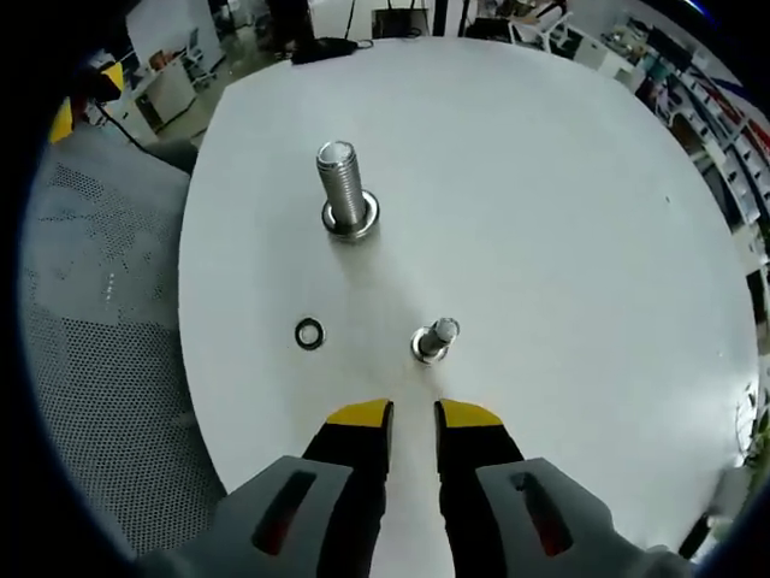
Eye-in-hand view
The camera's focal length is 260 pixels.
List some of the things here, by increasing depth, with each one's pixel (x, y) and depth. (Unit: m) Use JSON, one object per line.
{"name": "silver metal bolt", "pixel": [349, 212], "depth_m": 0.137}
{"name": "small metal ring", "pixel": [372, 213], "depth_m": 0.152}

